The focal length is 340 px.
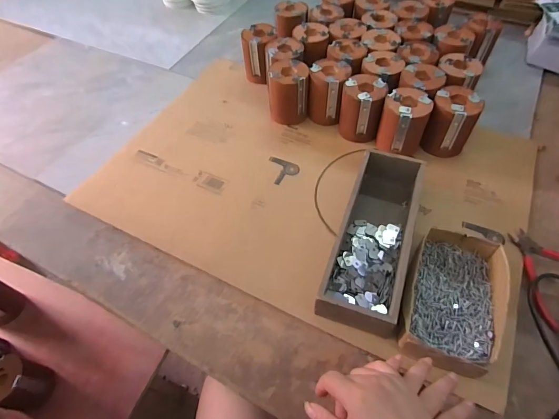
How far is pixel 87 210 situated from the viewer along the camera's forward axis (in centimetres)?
60.2

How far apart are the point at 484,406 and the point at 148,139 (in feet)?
2.306

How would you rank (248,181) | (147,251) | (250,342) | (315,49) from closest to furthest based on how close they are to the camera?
(250,342), (147,251), (248,181), (315,49)

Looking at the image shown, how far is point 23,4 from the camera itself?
3.597ft

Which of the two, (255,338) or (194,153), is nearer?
(255,338)

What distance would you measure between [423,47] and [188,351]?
69.2 cm

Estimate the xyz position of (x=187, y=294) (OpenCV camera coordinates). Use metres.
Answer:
(-0.140, 0.129, 0.523)

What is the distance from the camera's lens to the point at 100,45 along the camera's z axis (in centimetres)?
92.3

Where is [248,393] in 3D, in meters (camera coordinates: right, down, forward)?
(-0.040, 0.237, 0.444)

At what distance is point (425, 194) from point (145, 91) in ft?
2.122

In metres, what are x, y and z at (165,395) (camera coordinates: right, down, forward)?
(-0.243, 0.395, 0.732)

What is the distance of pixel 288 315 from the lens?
0.494 meters

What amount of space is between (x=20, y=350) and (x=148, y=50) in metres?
0.759

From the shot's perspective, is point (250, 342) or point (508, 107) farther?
point (508, 107)

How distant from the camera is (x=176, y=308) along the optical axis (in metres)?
0.513

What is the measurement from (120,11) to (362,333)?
1.093 meters

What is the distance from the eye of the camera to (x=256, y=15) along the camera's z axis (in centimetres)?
96.9

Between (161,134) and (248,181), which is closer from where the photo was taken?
(248,181)

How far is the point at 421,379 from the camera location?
13.69 inches

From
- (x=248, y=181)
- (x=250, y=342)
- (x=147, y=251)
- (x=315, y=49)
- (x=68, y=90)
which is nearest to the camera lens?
(x=250, y=342)

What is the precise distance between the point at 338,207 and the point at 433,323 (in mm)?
229

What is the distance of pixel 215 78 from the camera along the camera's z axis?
81.5 cm

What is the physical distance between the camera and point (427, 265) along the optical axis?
0.504 meters
